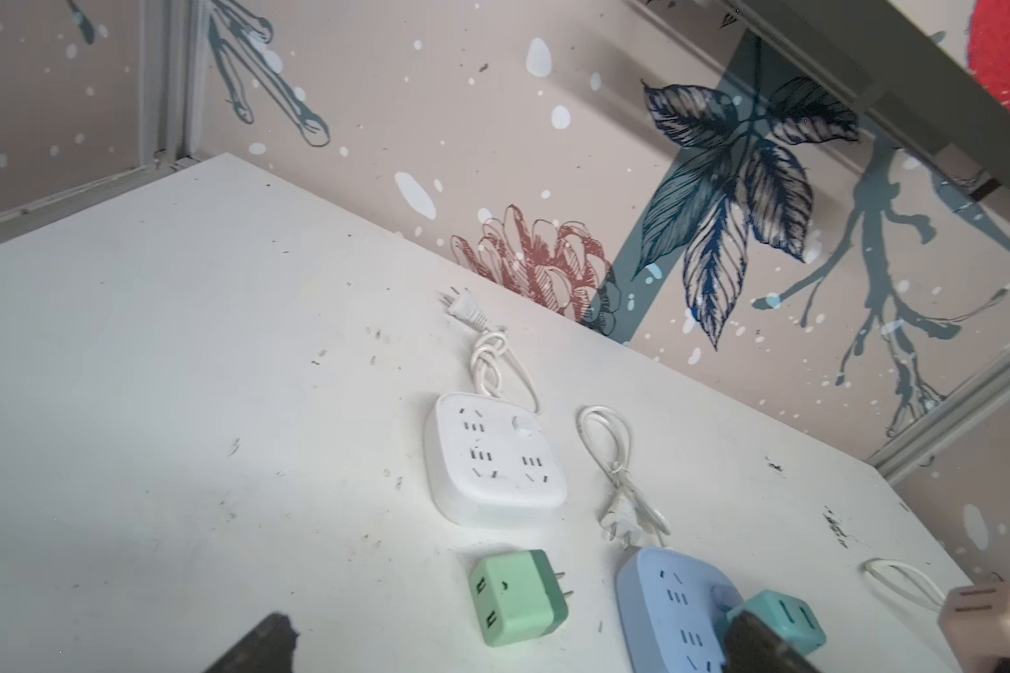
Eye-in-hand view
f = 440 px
[request] Would a person carrying the blue socket block at x=676, y=593 over to the white socket block at x=493, y=468 have to move it toward the right or the left side of the photo?
[reply] Left.
[request] To reach the blue socket block at x=676, y=593, which way would the green plug at x=519, y=601 need to slide across the image, right or left?
[reply] Right.
[request] is a 32 mm opening between the fingers too small for the green plug at x=519, y=601? Reply YES or NO.
[reply] YES.
[request] To reach the blue socket block at x=676, y=593, which vertical direction in the picture must the white socket block at x=493, y=468 travel?
[reply] Down.
[request] As seen in the frame, should the green plug at x=519, y=601 be carried up or down to reach the white socket block at x=493, y=468?
[reply] Up.
